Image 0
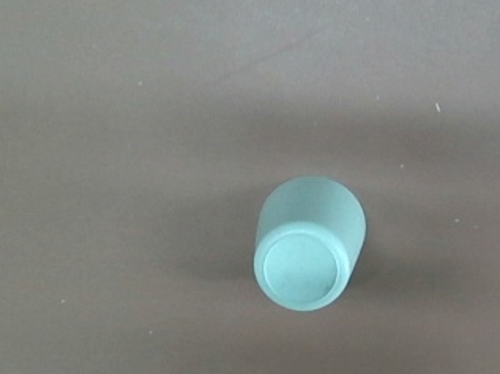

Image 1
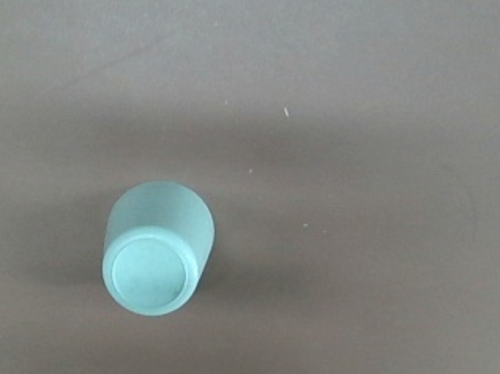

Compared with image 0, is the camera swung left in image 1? no
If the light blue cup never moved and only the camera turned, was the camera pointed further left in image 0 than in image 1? yes
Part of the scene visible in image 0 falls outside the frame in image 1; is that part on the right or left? left
